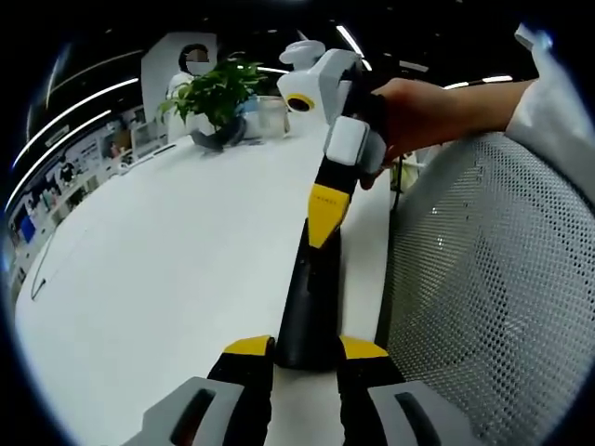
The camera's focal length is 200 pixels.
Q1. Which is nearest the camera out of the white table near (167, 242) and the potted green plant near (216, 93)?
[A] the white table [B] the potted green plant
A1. [A]

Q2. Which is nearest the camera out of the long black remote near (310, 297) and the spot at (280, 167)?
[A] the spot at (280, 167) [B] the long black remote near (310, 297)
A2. [B]

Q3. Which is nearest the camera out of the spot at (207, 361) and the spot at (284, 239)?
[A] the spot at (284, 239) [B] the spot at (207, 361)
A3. [B]

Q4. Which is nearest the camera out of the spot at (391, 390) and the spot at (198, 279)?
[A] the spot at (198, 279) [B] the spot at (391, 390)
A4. [B]

